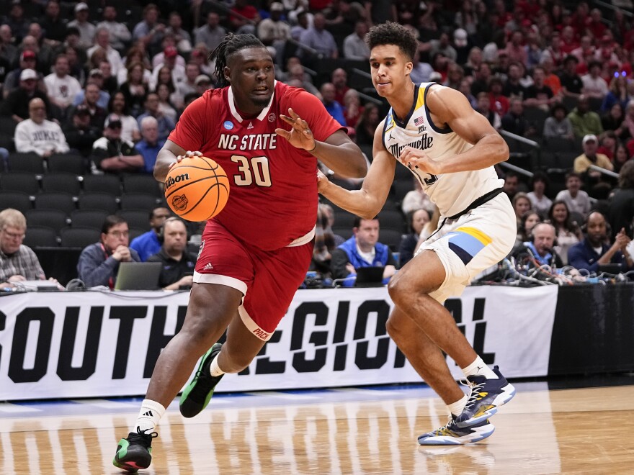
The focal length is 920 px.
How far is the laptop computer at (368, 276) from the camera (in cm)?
839.1
